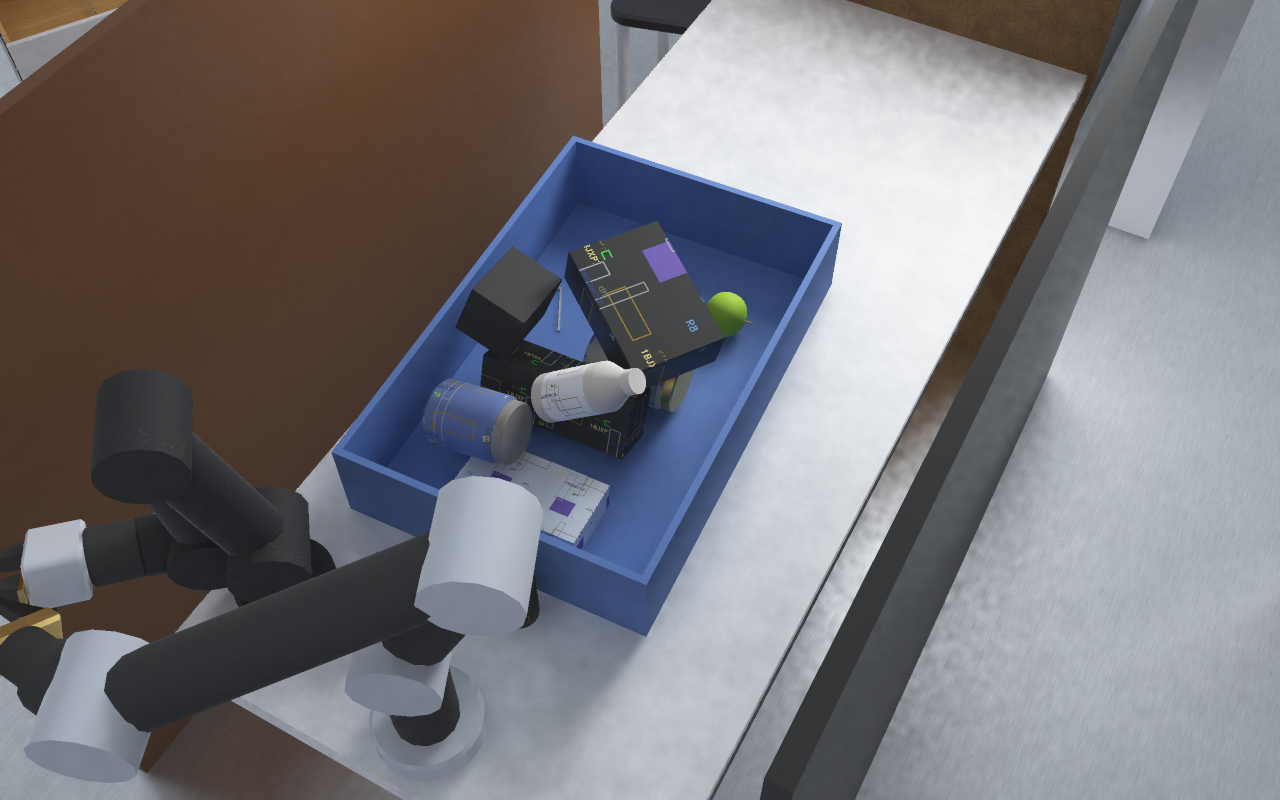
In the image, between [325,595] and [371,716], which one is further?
[371,716]

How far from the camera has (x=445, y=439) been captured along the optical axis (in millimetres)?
1513

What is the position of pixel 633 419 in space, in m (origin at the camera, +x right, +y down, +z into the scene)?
(-0.008, 0.024, 1.551)

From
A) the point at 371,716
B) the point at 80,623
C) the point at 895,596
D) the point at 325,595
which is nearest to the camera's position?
the point at 895,596

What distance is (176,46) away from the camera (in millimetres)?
1526

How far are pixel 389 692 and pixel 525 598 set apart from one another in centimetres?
23.5

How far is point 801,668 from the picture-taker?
221.0 cm

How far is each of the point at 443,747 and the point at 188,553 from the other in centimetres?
34.2

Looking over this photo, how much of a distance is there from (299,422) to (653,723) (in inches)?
38.18

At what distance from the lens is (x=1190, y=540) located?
2364 mm

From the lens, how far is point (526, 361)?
5.198ft

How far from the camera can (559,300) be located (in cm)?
175.2

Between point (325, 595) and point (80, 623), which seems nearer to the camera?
point (325, 595)

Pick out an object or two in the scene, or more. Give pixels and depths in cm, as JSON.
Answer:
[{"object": "bottle", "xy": [584, 390], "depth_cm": 145.4}, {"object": "box", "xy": [643, 304], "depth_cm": 154.1}]

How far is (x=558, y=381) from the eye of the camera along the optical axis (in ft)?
4.870

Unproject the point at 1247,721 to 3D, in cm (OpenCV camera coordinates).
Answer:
(102.4, 54.2, 214.9)

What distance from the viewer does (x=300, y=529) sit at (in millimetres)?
1390

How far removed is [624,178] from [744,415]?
0.448m
